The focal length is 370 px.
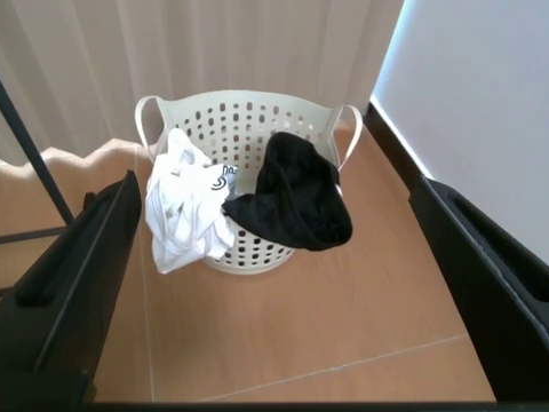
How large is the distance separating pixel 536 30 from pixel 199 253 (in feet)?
2.55

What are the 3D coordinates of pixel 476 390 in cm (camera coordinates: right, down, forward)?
(44.3, 40.7, 84.4)

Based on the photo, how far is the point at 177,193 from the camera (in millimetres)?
674

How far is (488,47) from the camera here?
2.820ft

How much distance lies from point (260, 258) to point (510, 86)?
2.168ft

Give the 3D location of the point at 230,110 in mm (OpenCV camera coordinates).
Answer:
(-115, -248, 961)

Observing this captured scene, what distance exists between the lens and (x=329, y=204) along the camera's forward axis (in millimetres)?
681

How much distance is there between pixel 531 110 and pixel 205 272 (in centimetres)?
81.0

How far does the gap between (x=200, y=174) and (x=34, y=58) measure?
58.5cm

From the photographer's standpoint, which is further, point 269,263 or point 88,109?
point 88,109

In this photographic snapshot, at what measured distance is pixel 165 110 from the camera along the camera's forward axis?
2.678 ft

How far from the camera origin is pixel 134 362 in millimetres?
801

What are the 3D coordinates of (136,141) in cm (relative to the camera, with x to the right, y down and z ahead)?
(-44.8, -21.0, 118.2)

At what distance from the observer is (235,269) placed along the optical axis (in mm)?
919

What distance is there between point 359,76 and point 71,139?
932 mm

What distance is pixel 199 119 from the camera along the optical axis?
92.9cm

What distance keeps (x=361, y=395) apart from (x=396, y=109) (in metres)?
0.86

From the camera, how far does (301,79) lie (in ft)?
3.88

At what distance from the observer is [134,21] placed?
897 mm

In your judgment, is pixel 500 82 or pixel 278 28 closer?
pixel 500 82

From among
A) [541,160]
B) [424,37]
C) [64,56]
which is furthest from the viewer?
[424,37]

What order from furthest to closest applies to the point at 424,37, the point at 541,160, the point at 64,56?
the point at 424,37 → the point at 64,56 → the point at 541,160
